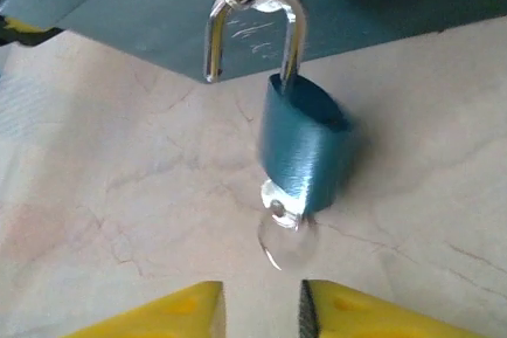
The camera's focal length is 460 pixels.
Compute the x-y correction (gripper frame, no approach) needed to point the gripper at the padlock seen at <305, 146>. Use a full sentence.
The sideways and vertical offset from the gripper's axis to the padlock seen at <305, 146> is 0.3in to the right and 1.1in up.
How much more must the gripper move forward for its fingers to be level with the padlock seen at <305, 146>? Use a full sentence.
The approach depth from the fingertips to the padlock seen at <305, 146> is about 0.7in.
